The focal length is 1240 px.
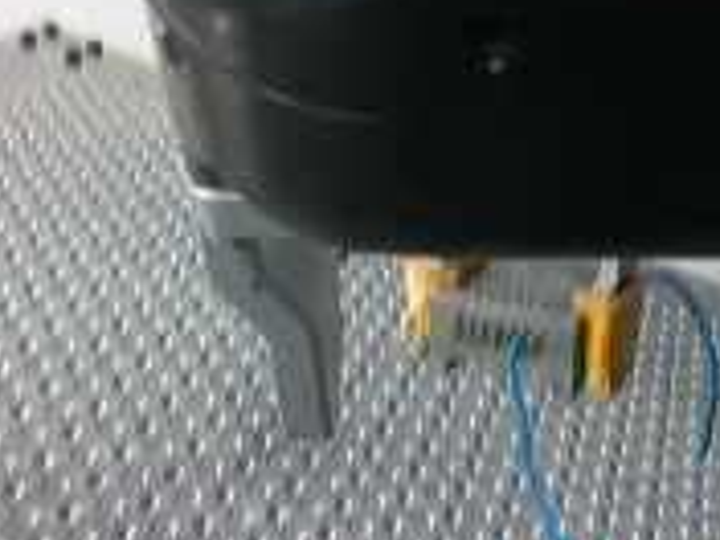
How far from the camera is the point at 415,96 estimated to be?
0.085 meters

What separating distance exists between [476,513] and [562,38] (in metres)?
0.427

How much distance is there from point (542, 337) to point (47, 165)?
0.389m

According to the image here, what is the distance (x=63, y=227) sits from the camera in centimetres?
60.2

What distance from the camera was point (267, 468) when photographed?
0.476 metres

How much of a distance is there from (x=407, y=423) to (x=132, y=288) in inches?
5.52

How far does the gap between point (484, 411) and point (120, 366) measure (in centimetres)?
16.2

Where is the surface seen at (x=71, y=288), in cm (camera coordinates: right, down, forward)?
(-12.5, 0.8, 55.6)

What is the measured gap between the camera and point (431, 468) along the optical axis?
50.7cm

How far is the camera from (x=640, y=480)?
0.543m

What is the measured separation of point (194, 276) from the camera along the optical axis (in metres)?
0.598

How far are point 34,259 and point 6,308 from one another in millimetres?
47

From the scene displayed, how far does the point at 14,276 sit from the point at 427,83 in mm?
493

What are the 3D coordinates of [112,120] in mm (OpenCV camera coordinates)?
(-141, -85, 734)

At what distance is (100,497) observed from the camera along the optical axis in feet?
1.431

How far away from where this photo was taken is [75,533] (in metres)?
0.417

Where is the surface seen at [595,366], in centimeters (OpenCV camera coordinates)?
(6.4, 2.6, 33.6)

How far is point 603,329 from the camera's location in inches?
13.09
